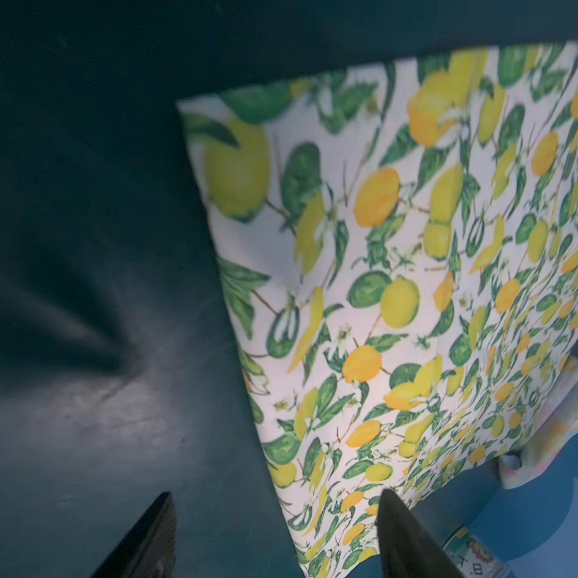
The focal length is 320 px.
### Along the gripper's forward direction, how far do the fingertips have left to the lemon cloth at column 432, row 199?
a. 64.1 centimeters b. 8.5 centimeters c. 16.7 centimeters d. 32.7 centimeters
b

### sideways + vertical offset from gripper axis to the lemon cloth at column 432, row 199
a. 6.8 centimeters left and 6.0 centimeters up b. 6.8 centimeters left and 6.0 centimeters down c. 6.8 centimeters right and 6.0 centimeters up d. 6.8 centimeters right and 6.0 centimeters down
c

